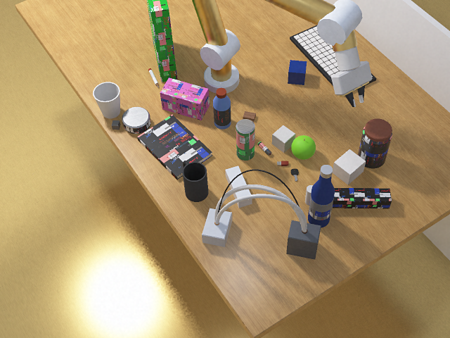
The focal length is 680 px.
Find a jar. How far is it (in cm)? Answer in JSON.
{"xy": [375, 142], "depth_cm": 185.6}
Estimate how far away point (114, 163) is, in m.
2.77
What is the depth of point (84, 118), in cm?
291.3
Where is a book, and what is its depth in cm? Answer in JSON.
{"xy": [174, 145], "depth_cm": 200.3}
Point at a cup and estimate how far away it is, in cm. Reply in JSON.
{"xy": [107, 99], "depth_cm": 210.3}
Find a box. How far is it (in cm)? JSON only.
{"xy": [362, 198], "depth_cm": 184.9}
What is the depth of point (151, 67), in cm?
221.5
